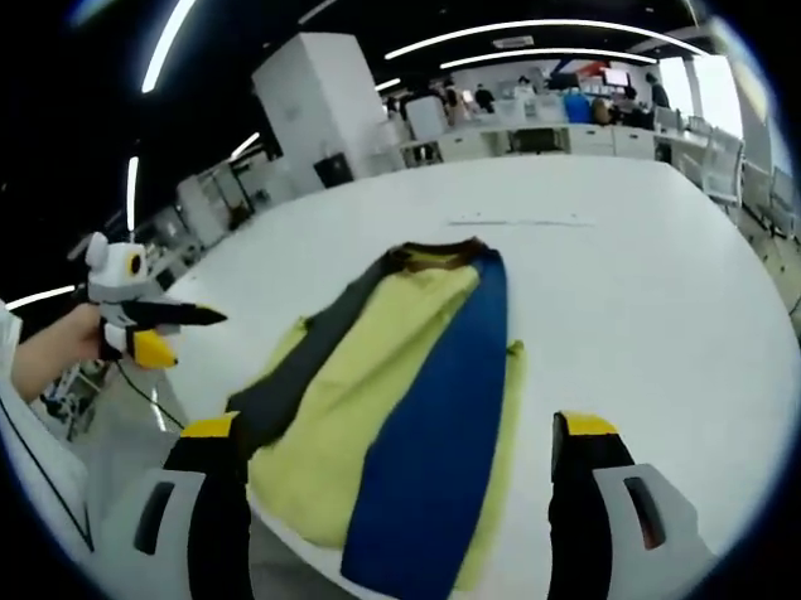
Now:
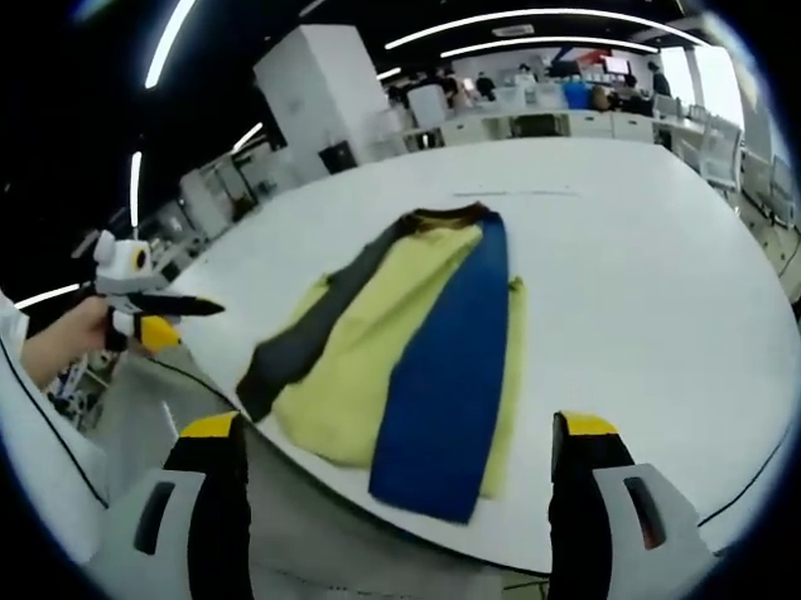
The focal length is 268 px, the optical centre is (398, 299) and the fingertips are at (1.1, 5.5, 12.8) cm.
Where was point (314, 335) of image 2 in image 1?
[290, 390]
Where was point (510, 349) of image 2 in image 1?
[503, 427]
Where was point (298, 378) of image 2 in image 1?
[271, 441]
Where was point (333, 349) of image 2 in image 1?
[307, 412]
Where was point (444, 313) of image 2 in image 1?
[433, 377]
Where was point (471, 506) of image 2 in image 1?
[444, 597]
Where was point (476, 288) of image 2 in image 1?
[469, 347]
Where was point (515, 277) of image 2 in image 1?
[514, 341]
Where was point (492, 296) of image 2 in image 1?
[487, 359]
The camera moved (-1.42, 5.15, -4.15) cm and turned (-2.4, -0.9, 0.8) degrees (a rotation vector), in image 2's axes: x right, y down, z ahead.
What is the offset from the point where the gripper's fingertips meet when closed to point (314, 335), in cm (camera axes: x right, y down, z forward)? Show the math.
In image 1: (290, 390)
Lens distortion: too large to triangulate
Depth by eye ≈ 33.1 cm
Right of the camera ≈ -10.7 cm
Down from the camera ≈ 4.7 cm
Offset = (right, down, depth) − fingertips = (-10.7, 4.7, 33.1) − (1.1, 5.5, 12.8) = (-11.8, -0.8, 20.3) cm
Between the fingers? no
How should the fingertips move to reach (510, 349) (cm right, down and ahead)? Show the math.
In image 1: (503, 427)
Lens distortion: too large to triangulate
Depth by eye ≈ 23.3 cm
Right of the camera ≈ 10.5 cm
Down from the camera ≈ 4.7 cm
Offset = (right, down, depth) − fingertips = (10.5, 4.7, 23.3) − (1.1, 5.5, 12.8) = (9.4, -0.8, 10.5) cm
Between the fingers? no
